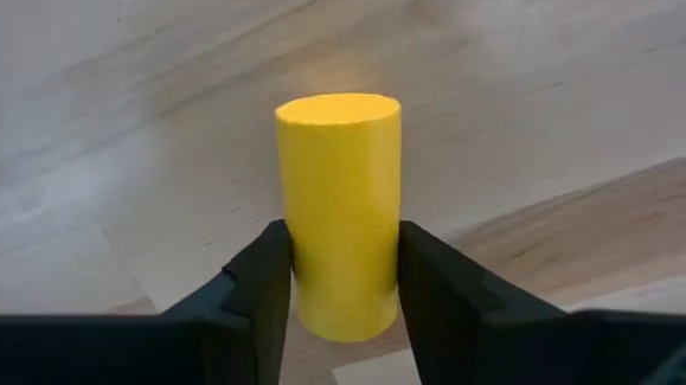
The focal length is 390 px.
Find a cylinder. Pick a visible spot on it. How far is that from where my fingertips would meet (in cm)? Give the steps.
Where the fingertips would meet: pixel (345, 242), depth ~ 11.0 cm
Cylinder: pixel (339, 128), depth ~ 8.2 cm
Ahead = object depth - fingertip depth = 8.2 - 11.0 = -2.8 cm
Right of the fingertips ~ -0.4 cm
Down from the fingertips ~ -2.9 cm
Straight-line distance = sqrt(ahead**2 + right**2 + down**2) = sqrt((-2.8)**2 + (-0.4)**2 + (-2.9)**2) = 4.1 cm
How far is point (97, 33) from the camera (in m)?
0.098
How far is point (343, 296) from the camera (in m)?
0.097
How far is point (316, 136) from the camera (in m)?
0.083
